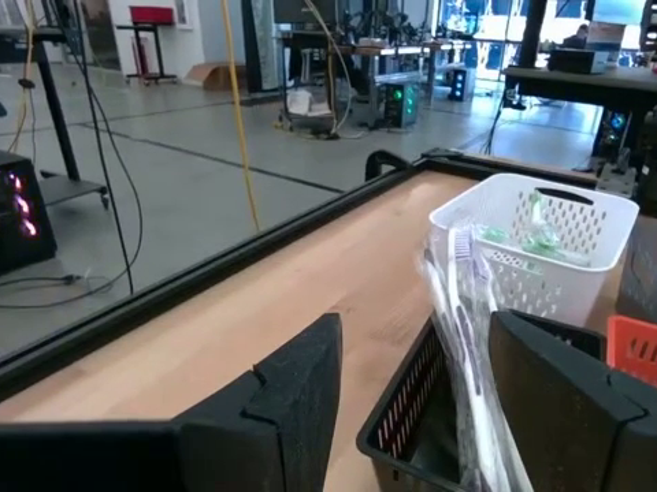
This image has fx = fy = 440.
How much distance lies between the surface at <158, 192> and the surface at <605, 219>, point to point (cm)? 301
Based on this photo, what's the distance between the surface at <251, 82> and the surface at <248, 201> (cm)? 398
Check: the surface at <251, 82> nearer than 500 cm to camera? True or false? False.
